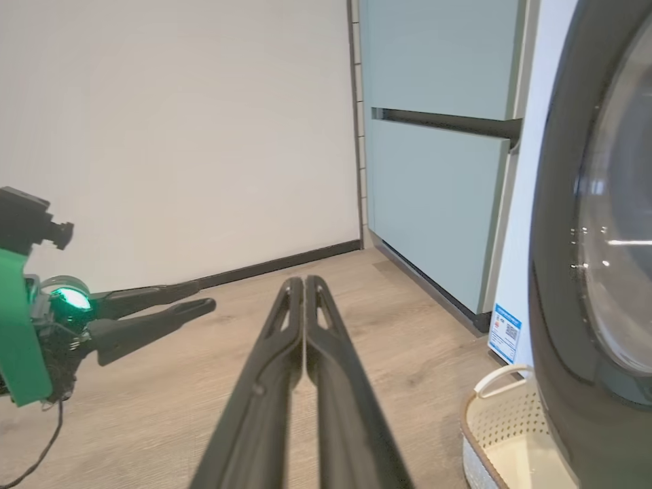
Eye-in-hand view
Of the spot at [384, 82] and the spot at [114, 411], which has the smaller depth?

spot at [114, 411]

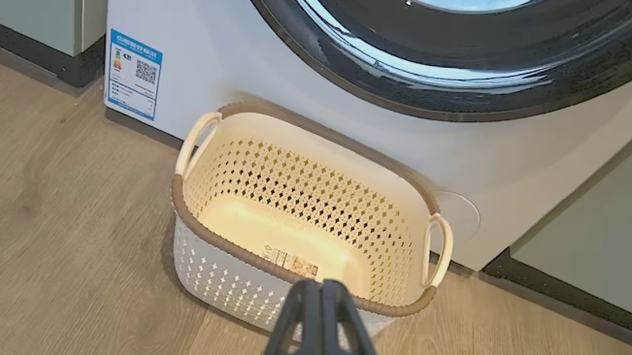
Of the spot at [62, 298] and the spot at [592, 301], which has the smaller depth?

spot at [62, 298]

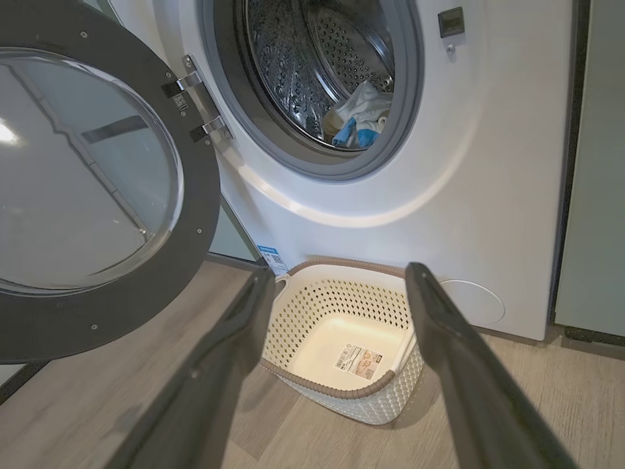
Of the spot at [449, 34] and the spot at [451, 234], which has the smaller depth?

spot at [449, 34]

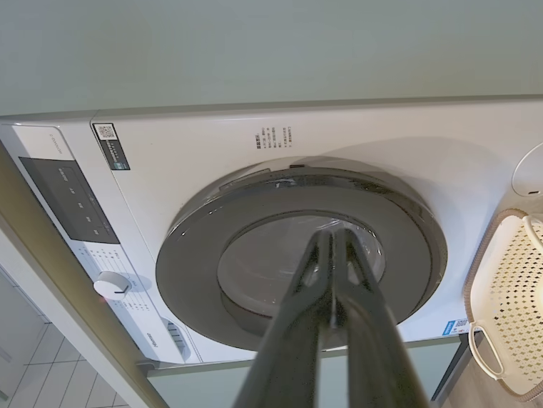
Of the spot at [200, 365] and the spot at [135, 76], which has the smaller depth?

spot at [135, 76]

